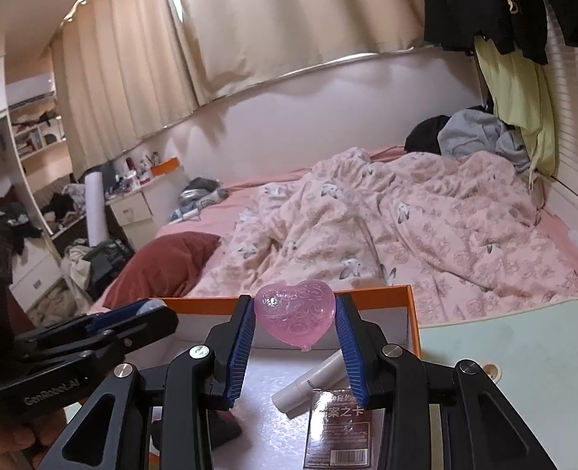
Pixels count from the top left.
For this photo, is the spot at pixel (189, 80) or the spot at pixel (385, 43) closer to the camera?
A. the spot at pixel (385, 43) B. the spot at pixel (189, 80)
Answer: A.
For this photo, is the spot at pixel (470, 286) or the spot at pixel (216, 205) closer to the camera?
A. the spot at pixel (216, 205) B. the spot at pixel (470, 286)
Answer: B.
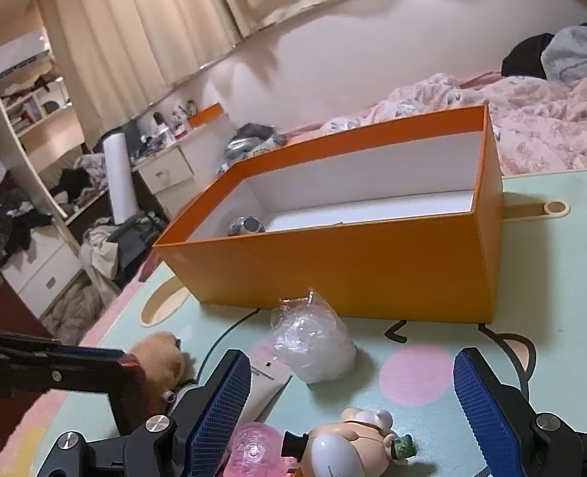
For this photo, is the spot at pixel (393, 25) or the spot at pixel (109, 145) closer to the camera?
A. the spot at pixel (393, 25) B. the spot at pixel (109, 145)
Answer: A.
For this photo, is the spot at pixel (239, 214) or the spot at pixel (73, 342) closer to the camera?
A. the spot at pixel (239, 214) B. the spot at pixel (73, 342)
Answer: A.
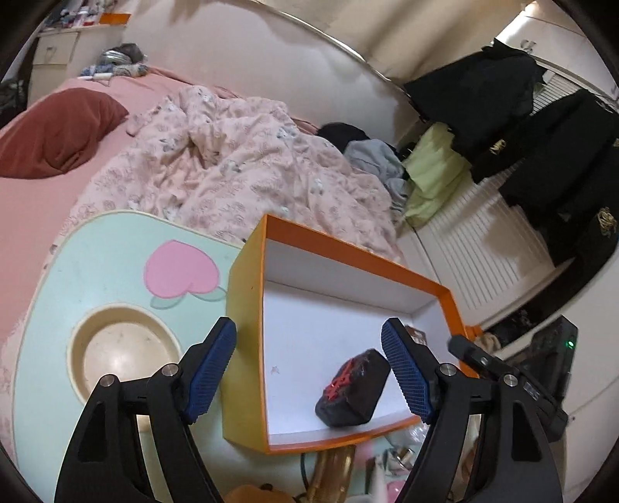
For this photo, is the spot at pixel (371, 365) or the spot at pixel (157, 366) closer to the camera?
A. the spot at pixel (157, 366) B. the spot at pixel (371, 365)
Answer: A.
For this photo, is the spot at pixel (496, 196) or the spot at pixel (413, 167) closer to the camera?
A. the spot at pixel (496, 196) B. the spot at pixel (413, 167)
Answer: A.
